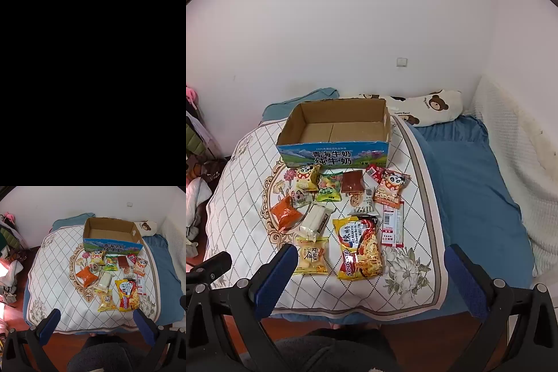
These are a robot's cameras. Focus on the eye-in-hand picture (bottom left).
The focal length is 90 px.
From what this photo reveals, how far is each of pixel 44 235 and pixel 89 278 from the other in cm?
163.3

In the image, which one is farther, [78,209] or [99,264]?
[78,209]

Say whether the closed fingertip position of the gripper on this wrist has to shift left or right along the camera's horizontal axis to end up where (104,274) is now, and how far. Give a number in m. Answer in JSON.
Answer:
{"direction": "right", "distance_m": 0.053}

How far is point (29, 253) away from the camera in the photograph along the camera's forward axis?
5.315 feet

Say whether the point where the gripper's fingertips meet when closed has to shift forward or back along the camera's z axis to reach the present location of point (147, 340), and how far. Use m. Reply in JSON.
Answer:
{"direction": "back", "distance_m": 0.067}

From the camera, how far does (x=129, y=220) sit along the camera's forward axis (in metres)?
1.098

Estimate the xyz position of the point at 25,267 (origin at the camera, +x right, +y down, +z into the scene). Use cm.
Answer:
(-143.4, -26.2, 146.6)

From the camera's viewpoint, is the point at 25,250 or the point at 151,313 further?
the point at 25,250

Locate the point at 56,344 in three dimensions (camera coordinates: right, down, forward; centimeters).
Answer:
(-53.1, 91.5, 92.0)

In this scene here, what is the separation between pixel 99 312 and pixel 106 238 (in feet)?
1.513

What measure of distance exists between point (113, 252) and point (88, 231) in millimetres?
236

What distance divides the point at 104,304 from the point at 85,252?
31.6 centimetres

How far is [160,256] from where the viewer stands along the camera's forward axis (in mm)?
893

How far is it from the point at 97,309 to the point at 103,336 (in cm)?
75.2

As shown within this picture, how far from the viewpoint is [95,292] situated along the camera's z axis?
0.429 metres

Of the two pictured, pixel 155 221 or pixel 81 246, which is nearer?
pixel 81 246

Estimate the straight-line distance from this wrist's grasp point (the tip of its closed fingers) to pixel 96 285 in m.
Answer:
0.306

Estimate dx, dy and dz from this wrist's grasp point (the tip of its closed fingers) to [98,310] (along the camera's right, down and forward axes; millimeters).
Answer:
(16, 91, 226)

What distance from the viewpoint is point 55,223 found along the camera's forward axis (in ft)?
3.759

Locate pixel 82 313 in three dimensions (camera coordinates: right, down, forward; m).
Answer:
(-0.053, 0.164, 0.400)

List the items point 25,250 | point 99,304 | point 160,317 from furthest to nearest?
point 25,250 → point 160,317 → point 99,304

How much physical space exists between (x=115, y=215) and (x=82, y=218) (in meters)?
0.513

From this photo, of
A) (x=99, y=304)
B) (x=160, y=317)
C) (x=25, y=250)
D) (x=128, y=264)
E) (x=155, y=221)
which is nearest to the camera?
(x=99, y=304)

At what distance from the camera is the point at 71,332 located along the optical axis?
431 mm

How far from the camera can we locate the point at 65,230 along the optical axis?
1.932ft

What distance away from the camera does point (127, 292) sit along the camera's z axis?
39.5 cm

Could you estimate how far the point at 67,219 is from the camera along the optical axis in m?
1.130
